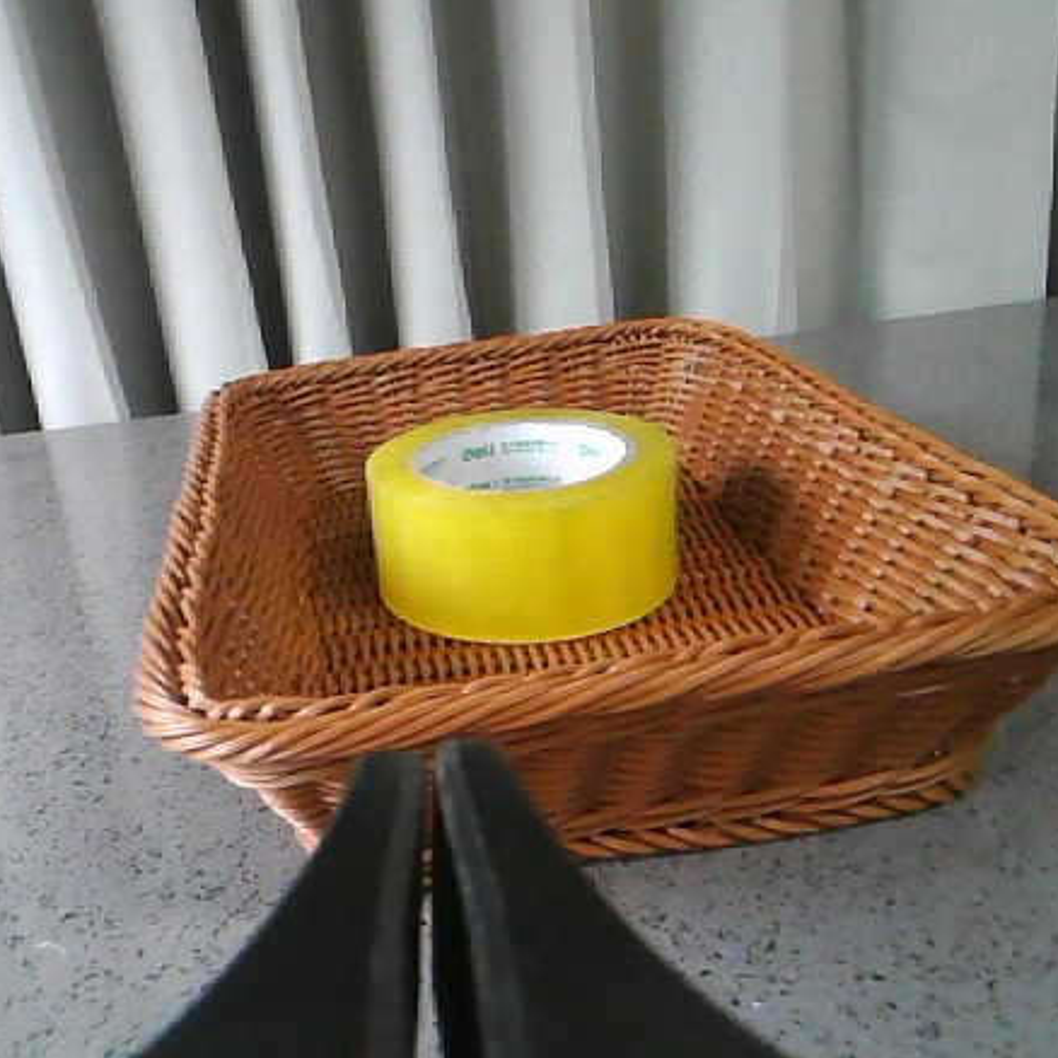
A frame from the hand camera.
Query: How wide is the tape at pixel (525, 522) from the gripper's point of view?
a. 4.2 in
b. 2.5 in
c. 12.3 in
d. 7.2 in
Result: a. 4.2 in
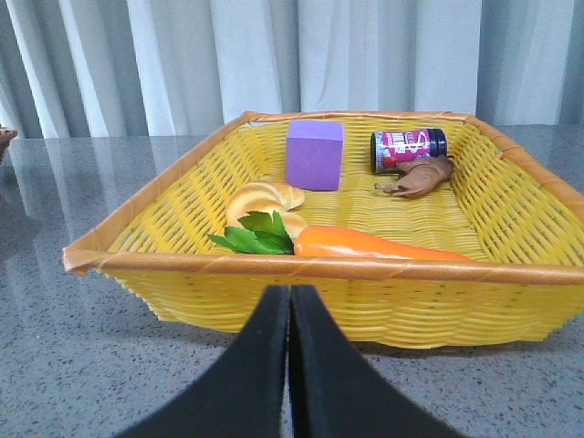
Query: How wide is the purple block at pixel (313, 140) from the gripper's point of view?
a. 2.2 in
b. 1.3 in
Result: a. 2.2 in
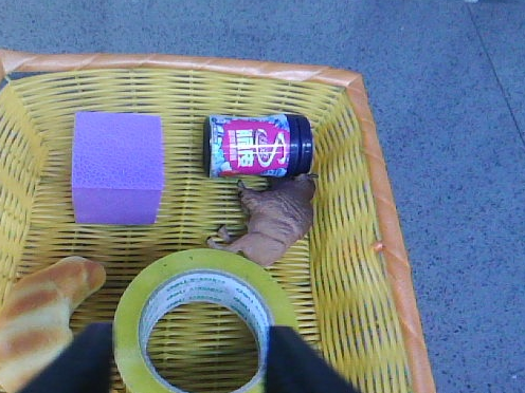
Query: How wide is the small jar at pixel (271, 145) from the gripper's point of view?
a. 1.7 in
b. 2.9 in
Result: a. 1.7 in
